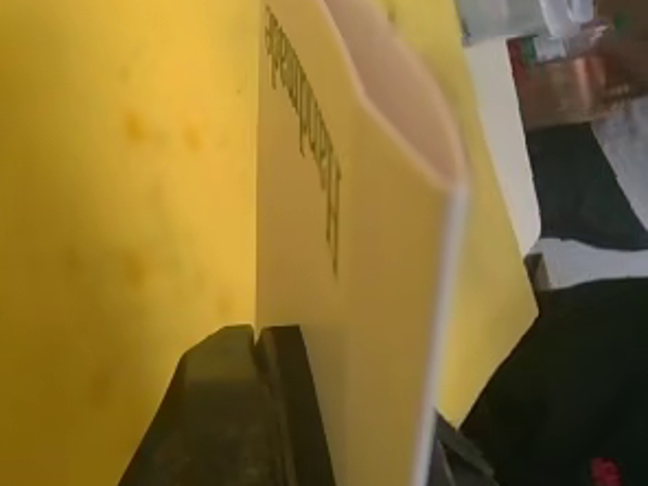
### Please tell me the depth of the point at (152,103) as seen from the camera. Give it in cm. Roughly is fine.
roughly 15 centimetres

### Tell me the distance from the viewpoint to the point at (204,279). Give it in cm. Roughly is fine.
roughly 15 centimetres

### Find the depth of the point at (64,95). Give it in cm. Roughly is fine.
roughly 13 centimetres

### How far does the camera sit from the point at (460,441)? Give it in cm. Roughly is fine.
roughly 8 centimetres

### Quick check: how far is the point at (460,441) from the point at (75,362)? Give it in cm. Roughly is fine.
roughly 6 centimetres

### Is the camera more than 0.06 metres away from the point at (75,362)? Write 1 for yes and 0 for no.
1

